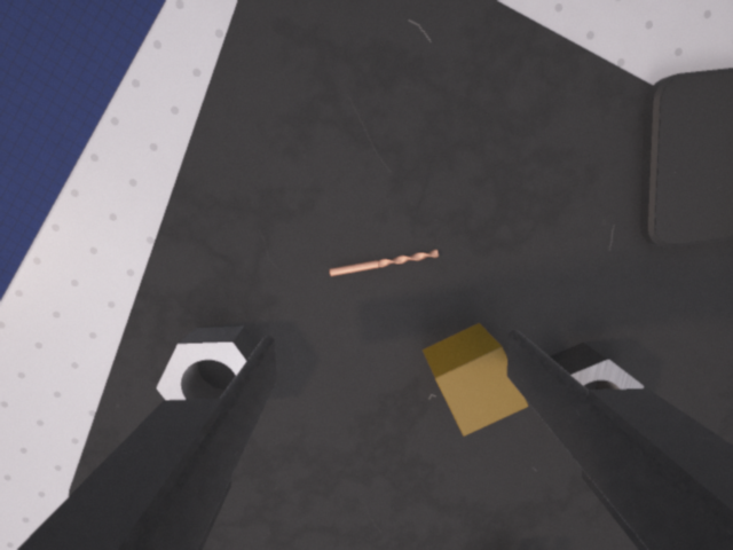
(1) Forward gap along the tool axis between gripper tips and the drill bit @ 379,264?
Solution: Close to 3.0cm.
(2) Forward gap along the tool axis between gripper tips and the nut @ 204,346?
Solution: Close to 1.0cm.
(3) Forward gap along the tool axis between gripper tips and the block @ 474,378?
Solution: Close to 0.6cm.
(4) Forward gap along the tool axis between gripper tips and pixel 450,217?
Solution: Close to 3.3cm.
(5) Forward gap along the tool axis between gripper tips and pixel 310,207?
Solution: Close to 3.1cm.
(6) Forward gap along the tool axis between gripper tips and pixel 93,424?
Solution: Close to 3.0cm.
